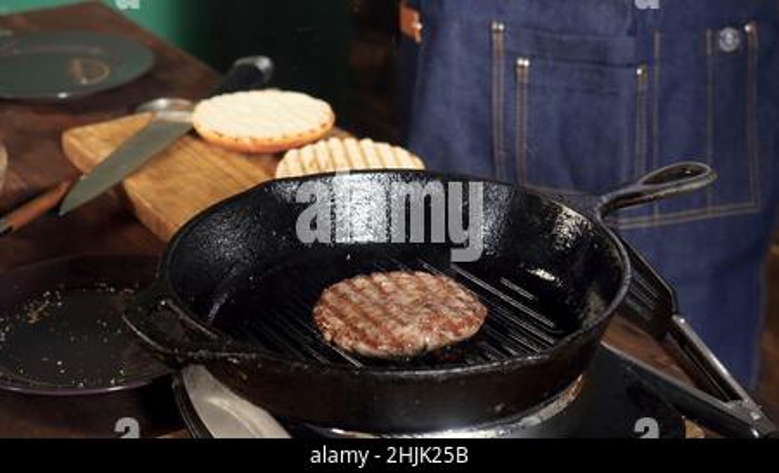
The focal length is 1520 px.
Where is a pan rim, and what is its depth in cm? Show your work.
Pixel: (404, 371)
Edges: (158, 274), (625, 291)
Span in pixels = √((625 - 158)² + (291 - 274)²) = 467 px
Real span ≈ 26.4 cm
Depth = focal length × real span / span in pixels = 1520 × 26.4 / 467 = 85.9 cm
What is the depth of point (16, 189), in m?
1.301
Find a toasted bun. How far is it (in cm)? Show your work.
Pixel: (345, 158)
Edges: (279, 163), (421, 160)
Span in pixels = √((421 - 279)² + (163 - 160)²) = 142 px
Real span ≈ 12.1 cm
Depth = focal length × real span / span in pixels = 1520 × 12.1 / 142 = 129.5 cm
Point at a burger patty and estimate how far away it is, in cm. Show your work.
Pixel: (397, 314)
Edges: (314, 316), (485, 311)
Span in pixels = √((485 - 314)² + (316 - 311)²) = 171 px
Real span ≈ 11.1 cm
Depth = focal length × real span / span in pixels = 1520 × 11.1 / 171 = 98.7 cm
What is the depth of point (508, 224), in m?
1.053
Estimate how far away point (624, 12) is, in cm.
145.5
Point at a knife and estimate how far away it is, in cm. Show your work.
Pixel: (161, 134)
Edges: (59, 208), (267, 58)
Span in pixels = √((267 - 59)² + (208 - 58)²) = 256 px
Real span ≈ 22.4 cm
Depth = focal length × real span / span in pixels = 1520 × 22.4 / 256 = 133.0 cm
